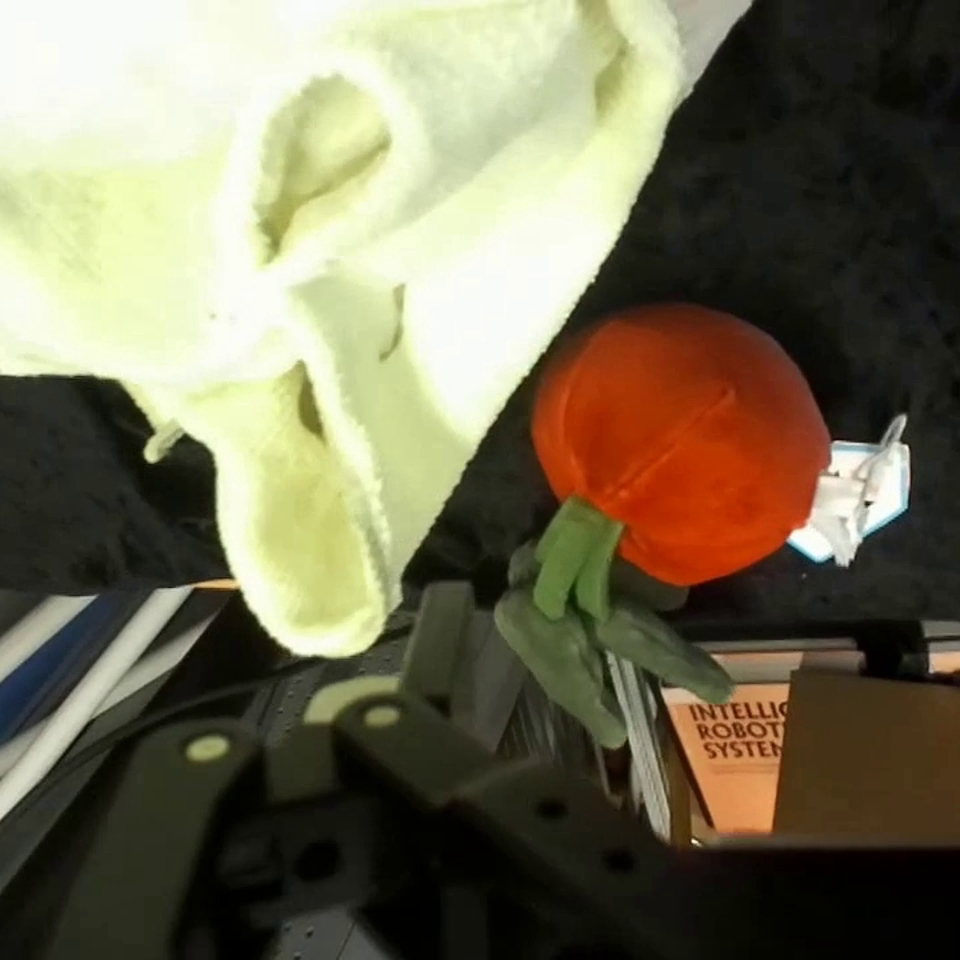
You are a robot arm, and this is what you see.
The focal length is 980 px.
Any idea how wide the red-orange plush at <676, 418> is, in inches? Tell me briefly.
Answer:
The real width of the red-orange plush at <676, 418> is roughly 2.9 inches.
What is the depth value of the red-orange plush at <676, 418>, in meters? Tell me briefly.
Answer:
Seen from the camera, the red-orange plush at <676, 418> lies at a depth of 0.250 meters.
